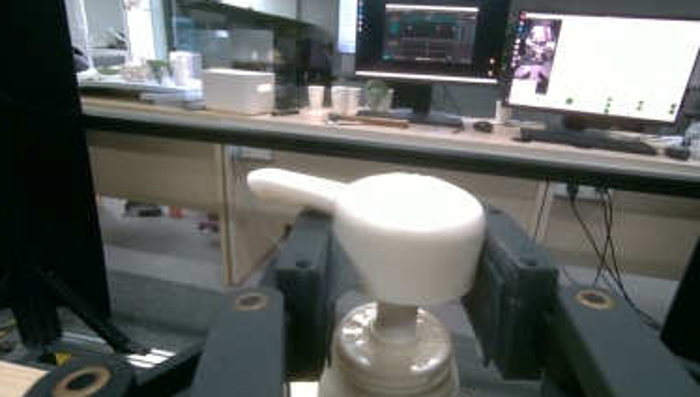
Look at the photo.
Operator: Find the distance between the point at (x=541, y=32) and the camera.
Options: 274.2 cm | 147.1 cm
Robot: 147.1 cm
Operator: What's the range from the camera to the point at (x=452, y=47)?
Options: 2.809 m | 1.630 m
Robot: 1.630 m
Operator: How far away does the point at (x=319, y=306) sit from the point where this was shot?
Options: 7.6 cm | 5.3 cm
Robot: 7.6 cm
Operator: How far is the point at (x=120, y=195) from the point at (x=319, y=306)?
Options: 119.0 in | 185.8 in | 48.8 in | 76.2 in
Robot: 76.2 in
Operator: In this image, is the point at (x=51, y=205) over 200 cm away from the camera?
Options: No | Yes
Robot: No
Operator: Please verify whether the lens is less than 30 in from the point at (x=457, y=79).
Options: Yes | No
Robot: No
